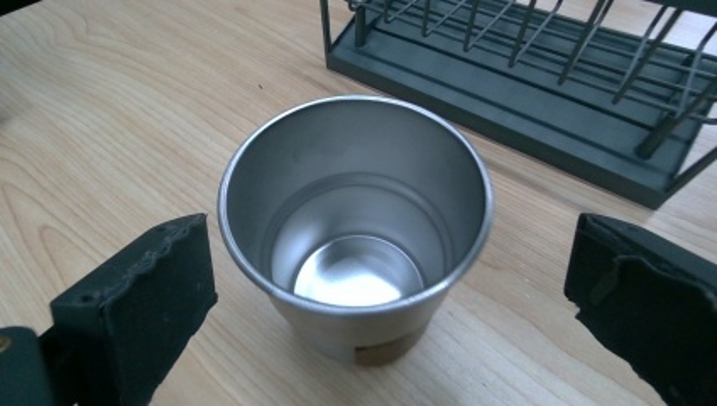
Query: distance from camera to the basket near 508,76?
Result: ~23.2 cm
Query: What is the Euclidean distance between point 88,120 and the cup near 355,220?
Result: ~20.9 cm
Query: Between the basket near 508,76 and point 100,153, what's the distance?
Result: ~26.3 cm
Query: If I'm looking through this camera, how far away is the cup near 355,220?
Result: ~17.7 cm
Query: From this vantage point, how far off is point 381,335?
Result: ~10.7 cm
Query: Which is nearer to the camera, would you say: point 144,305 or point 100,153?
Result: Point 144,305
Query: From the viewpoint of this shot, is point 141,222 under 30 cm away? Yes or no?
Result: Yes
Query: closer to camera: point 88,120 or point 569,159?
Result: Point 569,159
